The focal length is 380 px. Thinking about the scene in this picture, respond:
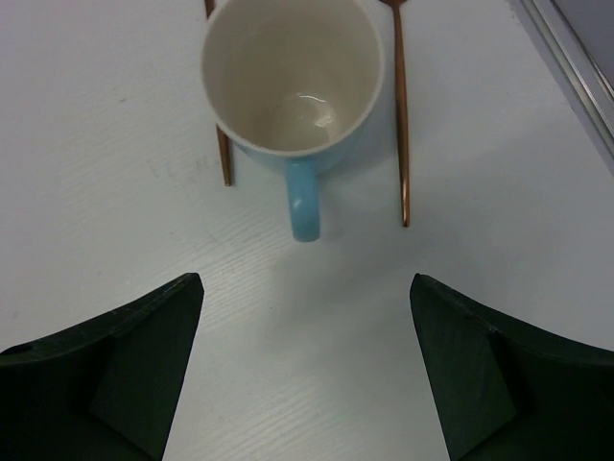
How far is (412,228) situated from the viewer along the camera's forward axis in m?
0.253

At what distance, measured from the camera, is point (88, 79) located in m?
0.271

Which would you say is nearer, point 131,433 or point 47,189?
point 131,433

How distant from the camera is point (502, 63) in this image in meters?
0.260

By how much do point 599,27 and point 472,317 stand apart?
0.924 ft

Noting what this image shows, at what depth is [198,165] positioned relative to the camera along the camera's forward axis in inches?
10.36

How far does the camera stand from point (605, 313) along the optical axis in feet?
0.806

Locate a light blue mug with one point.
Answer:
[293, 77]

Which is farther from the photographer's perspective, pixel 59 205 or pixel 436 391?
pixel 59 205

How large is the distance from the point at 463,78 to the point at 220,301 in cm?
22.7

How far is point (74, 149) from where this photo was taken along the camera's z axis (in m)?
0.268

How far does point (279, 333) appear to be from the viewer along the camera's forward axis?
0.832 feet

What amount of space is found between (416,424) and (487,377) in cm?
19.0

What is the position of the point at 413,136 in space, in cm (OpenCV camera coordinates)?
(7.5, -6.3, 25.8)

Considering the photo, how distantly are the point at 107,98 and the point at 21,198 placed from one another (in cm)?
9.5

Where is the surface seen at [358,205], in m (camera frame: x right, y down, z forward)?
(0.037, -0.016, 0.256)

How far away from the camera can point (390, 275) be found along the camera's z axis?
252 millimetres

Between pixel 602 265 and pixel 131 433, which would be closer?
pixel 131 433
